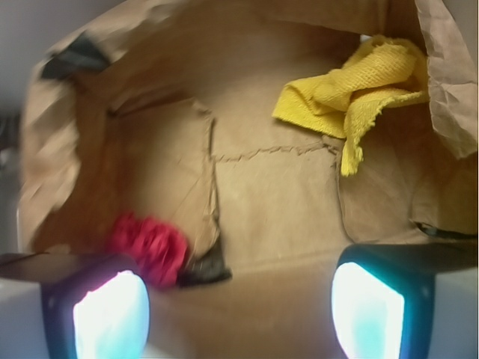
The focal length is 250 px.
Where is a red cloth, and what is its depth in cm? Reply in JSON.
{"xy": [153, 242], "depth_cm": 17.9}
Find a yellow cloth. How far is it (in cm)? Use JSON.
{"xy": [338, 104], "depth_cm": 18.2}
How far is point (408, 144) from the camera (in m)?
0.19
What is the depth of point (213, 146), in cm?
23.0
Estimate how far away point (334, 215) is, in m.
0.20
